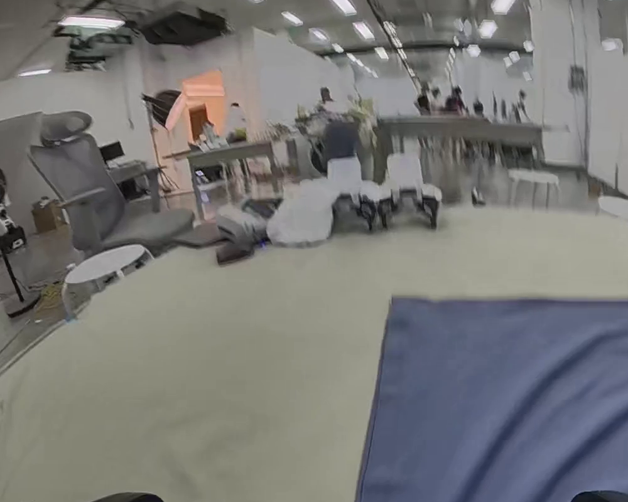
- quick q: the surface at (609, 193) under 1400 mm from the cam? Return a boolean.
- False
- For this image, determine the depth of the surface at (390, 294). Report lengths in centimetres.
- 54.2 cm.
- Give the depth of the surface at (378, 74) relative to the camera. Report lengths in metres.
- 6.771 m.
